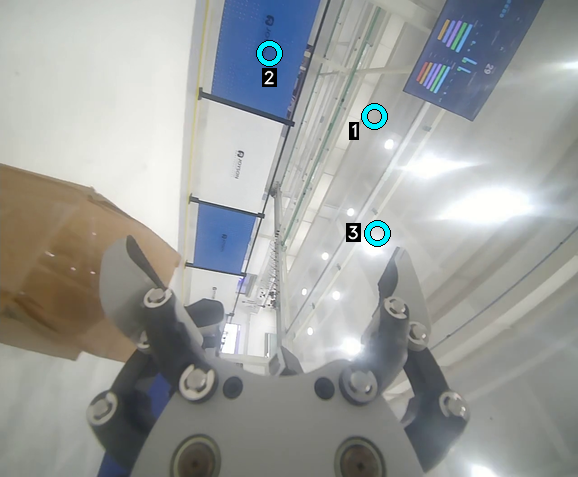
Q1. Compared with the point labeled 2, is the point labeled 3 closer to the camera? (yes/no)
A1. No.

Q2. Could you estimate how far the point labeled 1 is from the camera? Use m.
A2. ~5.52 m.

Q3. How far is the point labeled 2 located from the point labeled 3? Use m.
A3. ~4.61 m.

